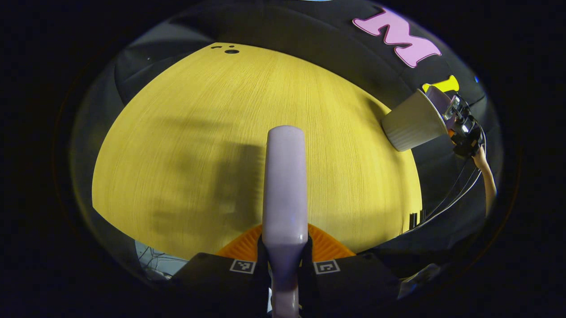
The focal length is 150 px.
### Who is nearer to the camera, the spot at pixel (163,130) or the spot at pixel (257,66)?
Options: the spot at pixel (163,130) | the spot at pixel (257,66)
the spot at pixel (163,130)

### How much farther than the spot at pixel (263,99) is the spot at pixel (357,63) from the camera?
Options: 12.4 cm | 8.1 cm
12.4 cm

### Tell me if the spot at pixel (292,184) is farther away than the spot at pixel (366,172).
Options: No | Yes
No

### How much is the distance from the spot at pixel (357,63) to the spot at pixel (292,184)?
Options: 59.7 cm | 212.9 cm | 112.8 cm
59.7 cm

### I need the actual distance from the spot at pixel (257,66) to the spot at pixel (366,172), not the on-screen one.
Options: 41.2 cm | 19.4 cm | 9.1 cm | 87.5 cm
41.2 cm

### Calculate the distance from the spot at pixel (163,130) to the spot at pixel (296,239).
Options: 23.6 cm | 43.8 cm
23.6 cm

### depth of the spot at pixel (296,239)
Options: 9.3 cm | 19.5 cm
9.3 cm

